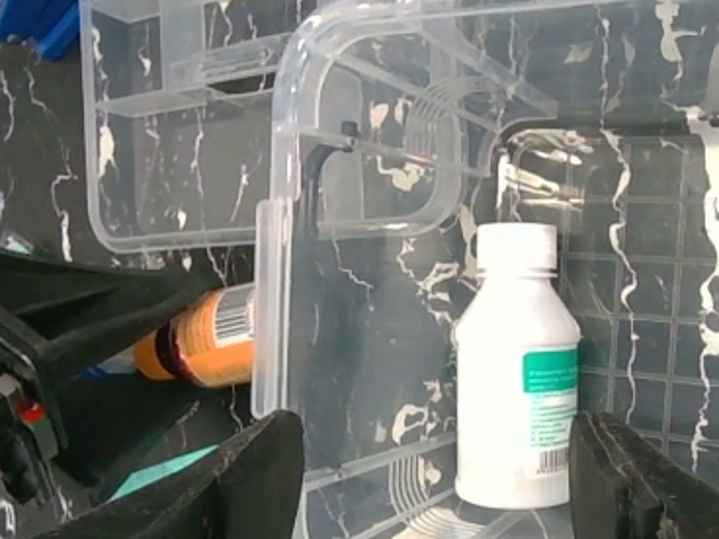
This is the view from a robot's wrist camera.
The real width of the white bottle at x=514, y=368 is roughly 4.3 centimetres.
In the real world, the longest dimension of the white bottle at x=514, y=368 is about 10.0 centimetres.
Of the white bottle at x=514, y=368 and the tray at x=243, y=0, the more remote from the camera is the tray.
